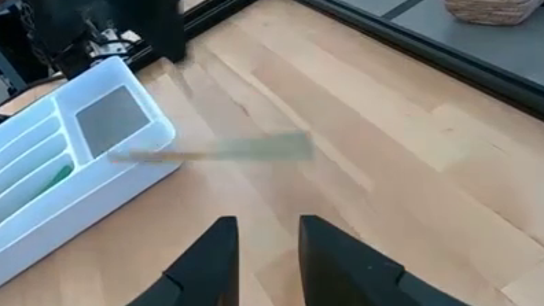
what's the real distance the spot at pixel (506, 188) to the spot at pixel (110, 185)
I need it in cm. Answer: Around 39.1 centimeters, point to point.
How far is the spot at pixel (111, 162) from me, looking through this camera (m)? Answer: The camera is 0.527 meters from the spot at pixel (111, 162).
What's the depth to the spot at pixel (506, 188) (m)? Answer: 0.386 meters.
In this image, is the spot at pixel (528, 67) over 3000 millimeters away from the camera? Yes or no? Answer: No.
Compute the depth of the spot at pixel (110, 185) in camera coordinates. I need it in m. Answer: It's about 0.497 meters away.
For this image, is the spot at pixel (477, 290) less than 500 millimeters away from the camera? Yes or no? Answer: Yes.
